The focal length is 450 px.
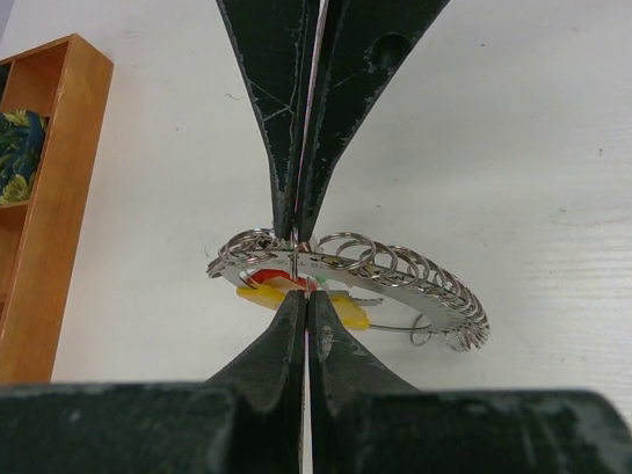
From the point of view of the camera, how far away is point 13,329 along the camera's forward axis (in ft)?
1.129

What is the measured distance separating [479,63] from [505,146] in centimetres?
6.5

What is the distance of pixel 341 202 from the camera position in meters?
0.308

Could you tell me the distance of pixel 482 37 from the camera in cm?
30.2

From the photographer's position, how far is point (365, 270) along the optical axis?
15.8 cm

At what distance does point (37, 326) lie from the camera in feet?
1.190

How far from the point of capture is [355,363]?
8.7 cm

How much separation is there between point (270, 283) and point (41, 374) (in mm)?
290

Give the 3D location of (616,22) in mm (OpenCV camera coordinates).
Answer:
(180, -128, 270)

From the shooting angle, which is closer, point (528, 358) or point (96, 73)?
point (528, 358)

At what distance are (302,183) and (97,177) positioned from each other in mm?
355

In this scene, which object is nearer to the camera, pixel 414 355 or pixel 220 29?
pixel 414 355

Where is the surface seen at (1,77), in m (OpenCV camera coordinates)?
(-0.315, -0.160, 0.449)

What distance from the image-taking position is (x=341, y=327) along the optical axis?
11.0 cm

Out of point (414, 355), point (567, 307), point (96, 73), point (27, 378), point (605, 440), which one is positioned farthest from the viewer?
point (96, 73)

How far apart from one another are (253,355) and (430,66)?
277mm

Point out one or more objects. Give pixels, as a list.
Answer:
- keyring (400,283)

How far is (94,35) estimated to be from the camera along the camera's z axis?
0.495 metres
